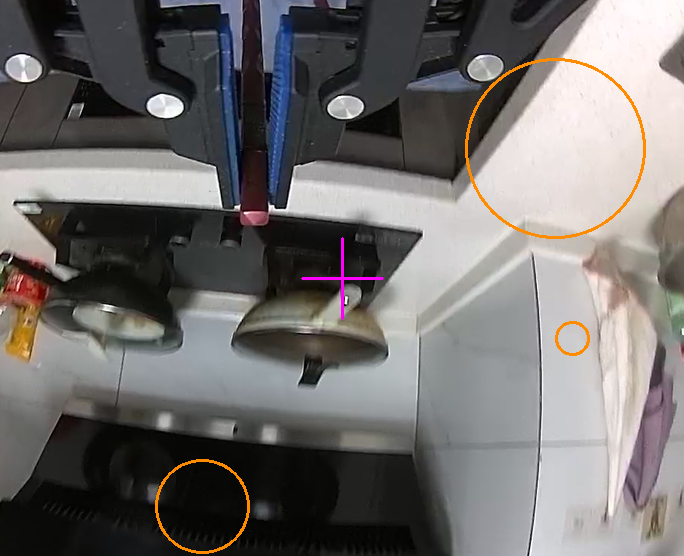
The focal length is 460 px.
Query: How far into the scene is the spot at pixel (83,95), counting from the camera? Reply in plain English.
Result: Depth: 0.693 metres.
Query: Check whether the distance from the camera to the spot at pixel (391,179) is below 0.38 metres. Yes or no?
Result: No
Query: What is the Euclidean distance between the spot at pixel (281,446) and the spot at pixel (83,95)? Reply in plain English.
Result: About 0.870 metres, straight-line.
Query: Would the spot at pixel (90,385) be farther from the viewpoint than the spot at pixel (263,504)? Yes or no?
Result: Yes
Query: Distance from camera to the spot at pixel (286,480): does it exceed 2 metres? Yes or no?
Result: No
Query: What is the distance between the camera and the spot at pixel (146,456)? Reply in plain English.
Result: The camera is 0.914 metres from the spot at pixel (146,456).
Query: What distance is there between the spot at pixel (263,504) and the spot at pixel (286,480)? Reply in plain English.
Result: They're about 0.082 metres apart.
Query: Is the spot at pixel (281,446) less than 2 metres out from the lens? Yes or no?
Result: Yes
